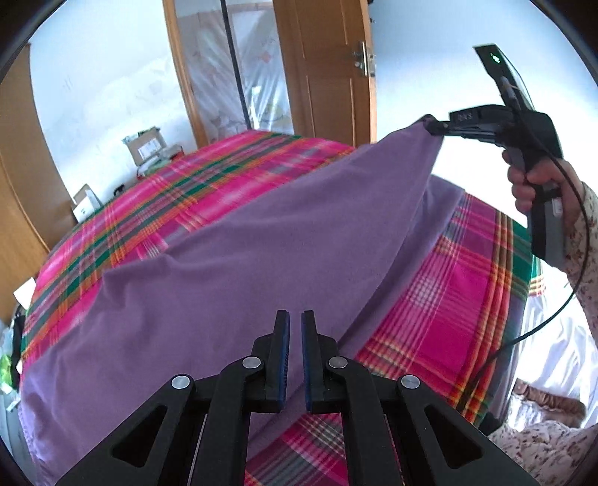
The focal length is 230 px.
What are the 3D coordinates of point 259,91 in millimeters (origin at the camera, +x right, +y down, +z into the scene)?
(-310, -1311, 1469)

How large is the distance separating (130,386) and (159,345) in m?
0.048

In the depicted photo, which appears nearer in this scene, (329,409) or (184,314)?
(329,409)

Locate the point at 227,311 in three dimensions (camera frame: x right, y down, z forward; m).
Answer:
(-0.056, 0.044, 0.173)

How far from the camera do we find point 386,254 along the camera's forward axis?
0.192 meters

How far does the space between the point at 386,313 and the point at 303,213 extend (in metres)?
0.131

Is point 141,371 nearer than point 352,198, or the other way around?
point 141,371

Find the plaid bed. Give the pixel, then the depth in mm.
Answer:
[467,284], 167 mm

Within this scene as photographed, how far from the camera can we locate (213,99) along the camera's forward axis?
1326 mm

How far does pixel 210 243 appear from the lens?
0.222m

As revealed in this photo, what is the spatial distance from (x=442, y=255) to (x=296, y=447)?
0.207 m

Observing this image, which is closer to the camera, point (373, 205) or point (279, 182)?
point (373, 205)

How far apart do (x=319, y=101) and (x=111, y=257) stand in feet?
4.772

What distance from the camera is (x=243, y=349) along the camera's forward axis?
0.152m

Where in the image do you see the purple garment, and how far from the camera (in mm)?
(232, 269), 198 mm

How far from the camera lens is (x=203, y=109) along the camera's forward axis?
1332mm

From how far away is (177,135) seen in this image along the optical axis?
3.744 feet

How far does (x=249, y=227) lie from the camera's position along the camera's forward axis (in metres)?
0.225

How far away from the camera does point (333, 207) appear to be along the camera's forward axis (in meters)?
0.236
